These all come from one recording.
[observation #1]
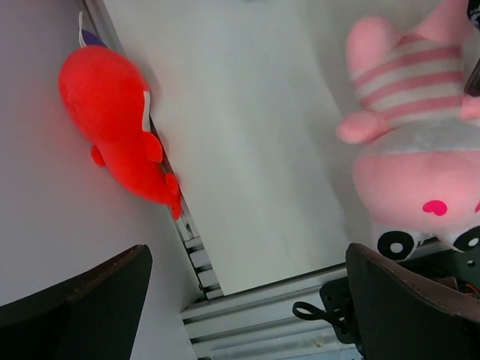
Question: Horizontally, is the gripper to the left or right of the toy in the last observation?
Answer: left

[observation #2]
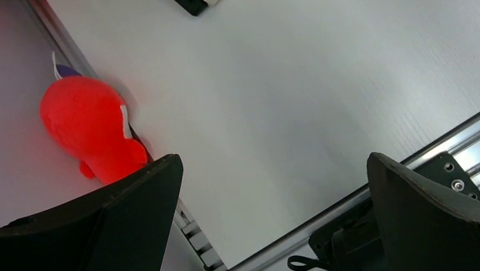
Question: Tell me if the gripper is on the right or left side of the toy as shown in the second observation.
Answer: right

